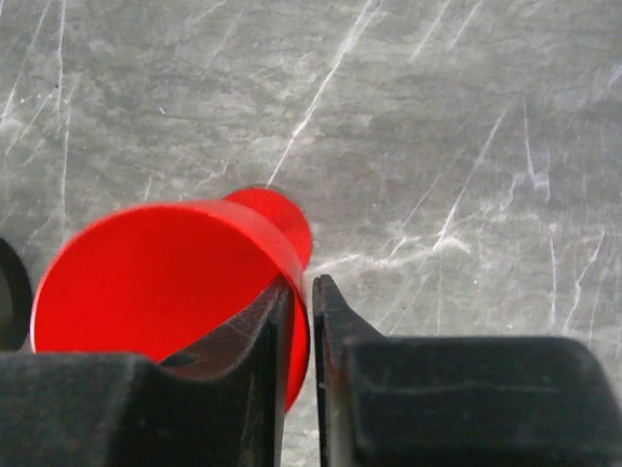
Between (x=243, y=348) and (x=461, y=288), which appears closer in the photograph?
(x=243, y=348)

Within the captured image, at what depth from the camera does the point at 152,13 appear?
0.292 meters

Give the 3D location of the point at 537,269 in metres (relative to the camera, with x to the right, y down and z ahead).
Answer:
(0.148, 0.024, 0.273)

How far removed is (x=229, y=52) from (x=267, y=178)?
0.089 meters

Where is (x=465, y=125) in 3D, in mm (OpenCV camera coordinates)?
(101, -70, 272)

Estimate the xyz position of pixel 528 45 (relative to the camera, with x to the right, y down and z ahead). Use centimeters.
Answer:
(13.9, -12.0, 26.4)

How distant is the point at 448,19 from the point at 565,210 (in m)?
0.144

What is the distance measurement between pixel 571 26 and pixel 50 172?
1.204ft

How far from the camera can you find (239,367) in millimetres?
65

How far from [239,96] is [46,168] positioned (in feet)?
0.495

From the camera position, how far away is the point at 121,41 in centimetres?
29.6

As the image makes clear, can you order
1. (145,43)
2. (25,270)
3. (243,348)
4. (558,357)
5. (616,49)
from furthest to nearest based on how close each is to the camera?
1. (25,270)
2. (145,43)
3. (616,49)
4. (243,348)
5. (558,357)

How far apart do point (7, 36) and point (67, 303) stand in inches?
10.61

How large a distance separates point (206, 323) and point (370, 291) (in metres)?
0.134

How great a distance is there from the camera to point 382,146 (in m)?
0.279

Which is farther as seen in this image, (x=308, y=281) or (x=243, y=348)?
(x=308, y=281)

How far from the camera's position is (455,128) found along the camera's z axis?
0.896 feet

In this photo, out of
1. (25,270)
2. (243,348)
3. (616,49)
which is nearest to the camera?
(243,348)

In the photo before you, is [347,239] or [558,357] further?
[347,239]

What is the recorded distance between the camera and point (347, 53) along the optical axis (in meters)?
0.278

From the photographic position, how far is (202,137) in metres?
0.293

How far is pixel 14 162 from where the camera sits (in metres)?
0.311

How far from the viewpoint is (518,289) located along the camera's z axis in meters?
0.275
